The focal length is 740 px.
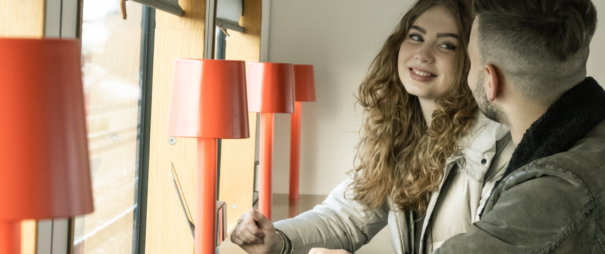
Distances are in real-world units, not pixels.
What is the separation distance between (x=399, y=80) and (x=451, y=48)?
215 millimetres

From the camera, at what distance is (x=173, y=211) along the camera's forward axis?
255 cm

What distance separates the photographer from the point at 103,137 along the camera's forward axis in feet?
8.19

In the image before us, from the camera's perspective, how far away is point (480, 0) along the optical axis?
1492mm

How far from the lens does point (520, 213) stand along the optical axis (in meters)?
1.27

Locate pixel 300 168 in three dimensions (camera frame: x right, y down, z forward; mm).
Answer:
(-14, 242, 4368)

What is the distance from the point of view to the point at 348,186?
7.81ft

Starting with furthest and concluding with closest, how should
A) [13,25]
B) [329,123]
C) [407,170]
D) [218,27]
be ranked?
[329,123], [218,27], [407,170], [13,25]

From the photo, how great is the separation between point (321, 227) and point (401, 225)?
0.25 m

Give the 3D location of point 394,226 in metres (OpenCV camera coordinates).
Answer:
(0.27, 0.30, 2.23)

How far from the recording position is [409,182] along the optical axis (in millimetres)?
2156

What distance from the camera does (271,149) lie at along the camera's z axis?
2787mm

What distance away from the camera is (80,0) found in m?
1.37

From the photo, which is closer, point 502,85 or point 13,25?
point 13,25

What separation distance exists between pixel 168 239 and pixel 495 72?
4.72 ft

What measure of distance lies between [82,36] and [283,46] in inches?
113

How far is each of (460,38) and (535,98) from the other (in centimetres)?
81

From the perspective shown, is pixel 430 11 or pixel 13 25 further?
pixel 430 11

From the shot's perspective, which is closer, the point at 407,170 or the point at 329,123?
the point at 407,170

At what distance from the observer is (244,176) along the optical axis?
12.4 ft

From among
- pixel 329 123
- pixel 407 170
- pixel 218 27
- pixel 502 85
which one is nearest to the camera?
pixel 502 85

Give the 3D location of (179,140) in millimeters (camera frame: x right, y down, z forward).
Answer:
(-419, 46, 2495)

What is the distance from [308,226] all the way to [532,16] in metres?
1.04
